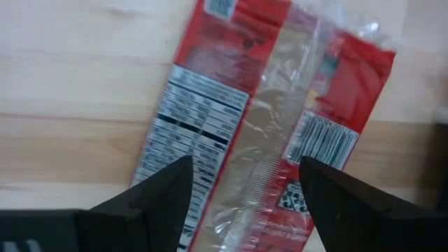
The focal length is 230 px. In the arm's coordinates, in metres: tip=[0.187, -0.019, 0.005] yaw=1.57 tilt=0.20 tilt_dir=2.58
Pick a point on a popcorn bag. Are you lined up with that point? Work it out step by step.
Popcorn bag: at (260, 111)
Where the gripper would land: (245, 162)
Gap right in the picture ≈ 0.007 m
Gap up in the picture ≈ 0.026 m
Picture right, in the arm's axes = (cos(yaw), sin(yaw)) = (cos(1.57), sin(1.57)) = (0.001, 1.000)
Picture up, in the arm's axes = (-sin(yaw), cos(yaw)) = (-1.000, 0.001)
Move = gap right × picture right + gap up × picture up = 0.007 × (0.001, 1.000) + 0.026 × (-1.000, 0.001) = (-0.026, 0.007) m
Goal = tip + move = (0.187, -0.019) + (-0.026, 0.007) = (0.161, -0.012) m
Distance to move = √((-0.026)² + 0.007²) = 0.027 m
Lined up (within 0.02 m)? 0.027 ≥ 0.02, so no
